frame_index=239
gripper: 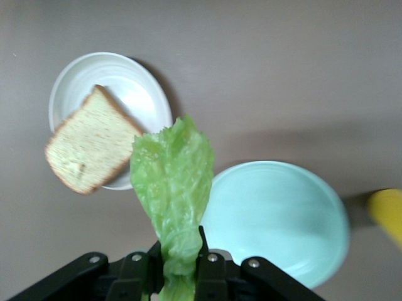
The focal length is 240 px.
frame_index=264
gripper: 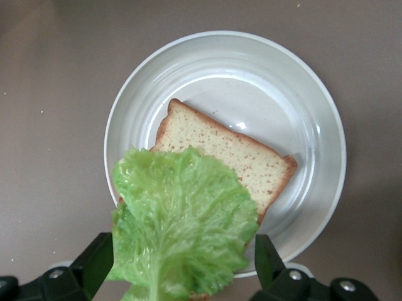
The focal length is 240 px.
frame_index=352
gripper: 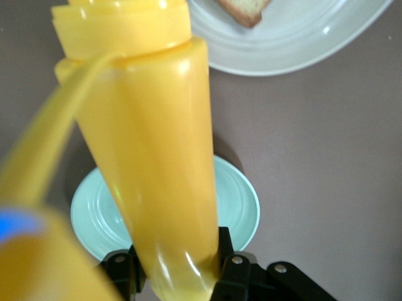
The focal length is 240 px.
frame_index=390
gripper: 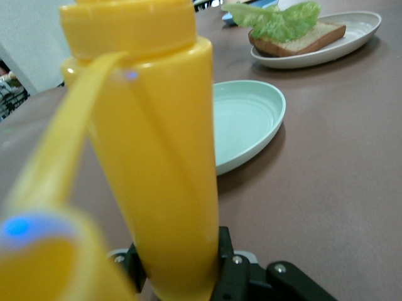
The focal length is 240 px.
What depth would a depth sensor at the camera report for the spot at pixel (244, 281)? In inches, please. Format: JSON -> {"answer_in": 3.8}
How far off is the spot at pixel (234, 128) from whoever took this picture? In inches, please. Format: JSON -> {"answer_in": 11.3}
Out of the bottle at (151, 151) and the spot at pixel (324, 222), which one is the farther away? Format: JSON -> {"answer": "spot at pixel (324, 222)"}
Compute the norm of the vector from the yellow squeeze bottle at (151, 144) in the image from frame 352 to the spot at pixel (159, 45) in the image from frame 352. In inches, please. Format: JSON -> {"answer_in": 1.0}
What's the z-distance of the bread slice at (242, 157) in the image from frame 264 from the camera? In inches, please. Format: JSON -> {"answer_in": 7.5}
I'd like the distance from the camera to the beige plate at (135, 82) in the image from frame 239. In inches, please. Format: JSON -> {"answer_in": 13.7}
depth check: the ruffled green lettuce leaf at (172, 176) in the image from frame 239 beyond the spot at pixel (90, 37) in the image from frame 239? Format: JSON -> {"answer": false}
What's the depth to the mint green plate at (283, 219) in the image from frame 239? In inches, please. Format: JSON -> {"answer_in": 13.3}
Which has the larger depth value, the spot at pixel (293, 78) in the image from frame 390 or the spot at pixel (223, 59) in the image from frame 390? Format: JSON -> {"answer": "spot at pixel (223, 59) in the image from frame 390"}
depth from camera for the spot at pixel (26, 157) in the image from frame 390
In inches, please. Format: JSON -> {"answer_in": 18.5}
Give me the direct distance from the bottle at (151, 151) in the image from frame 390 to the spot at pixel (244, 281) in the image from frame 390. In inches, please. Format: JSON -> {"answer_in": 2.6}
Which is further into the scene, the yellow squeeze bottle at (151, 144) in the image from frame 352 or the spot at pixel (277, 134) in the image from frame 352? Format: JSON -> {"answer": "spot at pixel (277, 134) in the image from frame 352"}
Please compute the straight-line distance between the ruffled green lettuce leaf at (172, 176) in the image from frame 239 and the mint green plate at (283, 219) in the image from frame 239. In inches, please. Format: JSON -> {"answer_in": 10.2}
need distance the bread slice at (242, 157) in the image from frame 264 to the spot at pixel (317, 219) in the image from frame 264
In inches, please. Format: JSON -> {"answer_in": 2.8}
